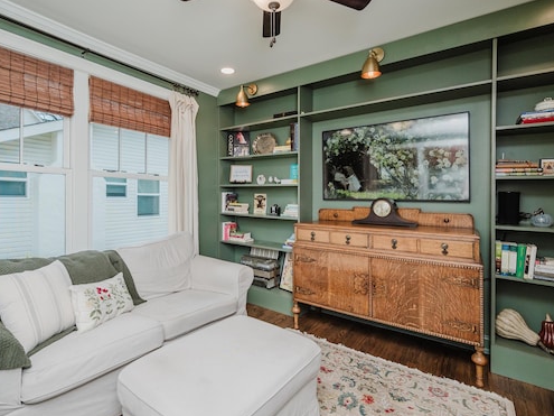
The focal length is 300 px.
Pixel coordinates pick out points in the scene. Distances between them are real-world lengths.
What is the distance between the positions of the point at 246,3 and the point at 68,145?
5.97 feet

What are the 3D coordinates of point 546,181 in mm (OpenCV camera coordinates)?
(1948, -199, 2320)

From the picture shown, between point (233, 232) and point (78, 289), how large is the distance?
211cm

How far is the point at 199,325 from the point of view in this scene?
2150mm

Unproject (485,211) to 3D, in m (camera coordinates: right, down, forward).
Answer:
(1.65, 0.02, 2.53)

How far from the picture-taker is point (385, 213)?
2670 mm

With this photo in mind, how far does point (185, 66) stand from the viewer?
2.99 m

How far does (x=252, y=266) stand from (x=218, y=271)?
0.94 metres

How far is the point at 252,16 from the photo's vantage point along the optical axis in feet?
7.07

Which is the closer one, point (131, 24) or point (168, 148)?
point (131, 24)

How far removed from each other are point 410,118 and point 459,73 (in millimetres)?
487

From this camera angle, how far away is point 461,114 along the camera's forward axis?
2548 mm

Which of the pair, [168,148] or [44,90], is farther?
[168,148]

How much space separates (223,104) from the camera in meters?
3.73

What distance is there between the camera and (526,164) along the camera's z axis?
2224mm

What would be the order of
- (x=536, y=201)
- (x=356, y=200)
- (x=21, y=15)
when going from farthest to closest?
1. (x=356, y=200)
2. (x=536, y=201)
3. (x=21, y=15)

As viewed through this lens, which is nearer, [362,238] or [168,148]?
[362,238]

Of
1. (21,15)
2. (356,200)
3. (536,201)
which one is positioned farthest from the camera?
(356,200)

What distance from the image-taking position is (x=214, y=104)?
3726 millimetres

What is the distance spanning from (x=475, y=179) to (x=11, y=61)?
364 centimetres

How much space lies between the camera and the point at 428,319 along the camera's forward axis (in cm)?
227

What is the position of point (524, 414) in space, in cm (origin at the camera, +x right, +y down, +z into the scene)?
(139, 116, 183)

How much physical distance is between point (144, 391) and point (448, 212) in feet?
8.37
